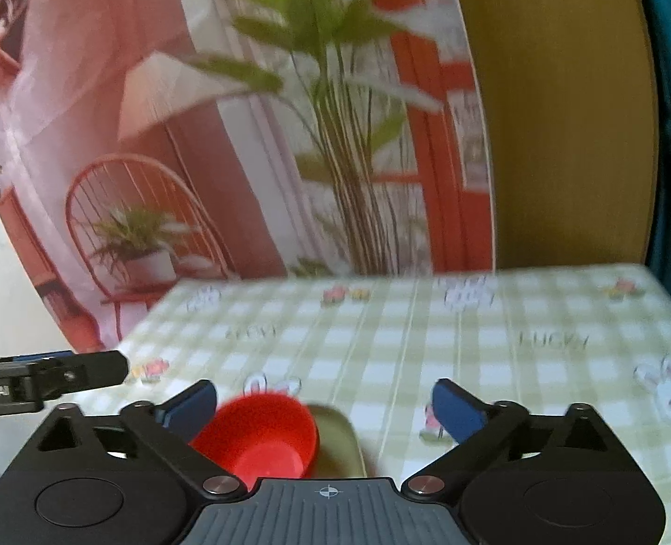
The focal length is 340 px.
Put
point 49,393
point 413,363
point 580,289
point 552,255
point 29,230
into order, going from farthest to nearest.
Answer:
point 29,230
point 552,255
point 580,289
point 413,363
point 49,393

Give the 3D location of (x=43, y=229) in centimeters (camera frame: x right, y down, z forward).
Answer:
(-78.0, -13.5, 69.5)

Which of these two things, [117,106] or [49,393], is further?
[117,106]

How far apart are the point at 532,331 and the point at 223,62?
587 millimetres

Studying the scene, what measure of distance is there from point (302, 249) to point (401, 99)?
0.332 metres

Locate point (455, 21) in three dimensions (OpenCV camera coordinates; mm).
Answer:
(166, -350, 371)

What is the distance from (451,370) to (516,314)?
0.135 m

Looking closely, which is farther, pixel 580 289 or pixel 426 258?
pixel 426 258

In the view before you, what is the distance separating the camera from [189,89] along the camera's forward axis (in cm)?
49.0

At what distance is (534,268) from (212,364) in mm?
561

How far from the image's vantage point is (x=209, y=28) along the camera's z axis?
42.6cm

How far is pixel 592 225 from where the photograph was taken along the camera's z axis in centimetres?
48.0

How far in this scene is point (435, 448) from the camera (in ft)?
0.954

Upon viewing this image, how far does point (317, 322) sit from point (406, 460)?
0.261 m

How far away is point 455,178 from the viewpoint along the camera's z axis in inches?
19.75

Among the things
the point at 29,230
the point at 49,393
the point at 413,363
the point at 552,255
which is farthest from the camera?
the point at 29,230

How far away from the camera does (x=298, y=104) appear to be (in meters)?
0.493

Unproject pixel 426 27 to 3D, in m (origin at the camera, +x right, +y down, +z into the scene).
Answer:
(0.127, -0.341, 0.387)

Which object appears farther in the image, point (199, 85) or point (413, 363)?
point (199, 85)

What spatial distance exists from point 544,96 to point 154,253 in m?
0.823

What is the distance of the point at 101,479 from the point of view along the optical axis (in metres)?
0.046

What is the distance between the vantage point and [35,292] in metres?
0.899

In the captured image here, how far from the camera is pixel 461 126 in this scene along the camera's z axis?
0.454 meters
